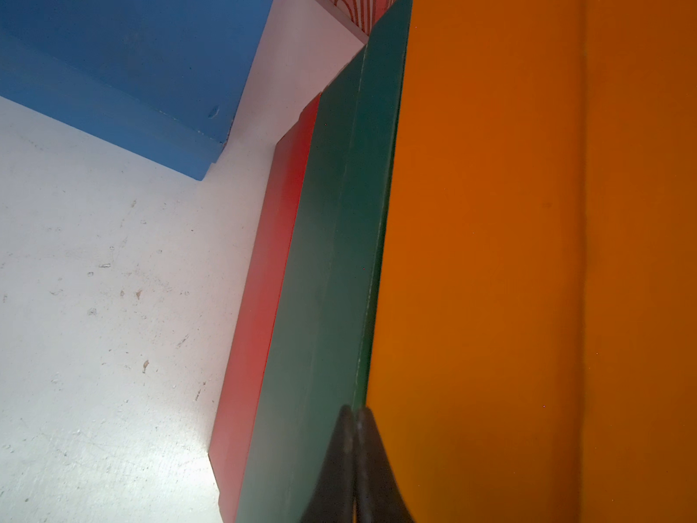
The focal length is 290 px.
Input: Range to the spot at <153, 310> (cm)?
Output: The camera is 28.1 cm from the spot at <153, 310>.
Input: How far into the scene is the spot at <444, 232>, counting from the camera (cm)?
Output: Its depth is about 11.3 cm.
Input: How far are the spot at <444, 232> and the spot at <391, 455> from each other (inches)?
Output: The distance is about 3.2 in.
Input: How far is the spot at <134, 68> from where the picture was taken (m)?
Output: 0.184 m, roughly.
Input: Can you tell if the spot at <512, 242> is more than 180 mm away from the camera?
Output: no
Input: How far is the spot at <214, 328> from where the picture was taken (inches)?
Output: Roughly 12.2 in from the viewpoint.
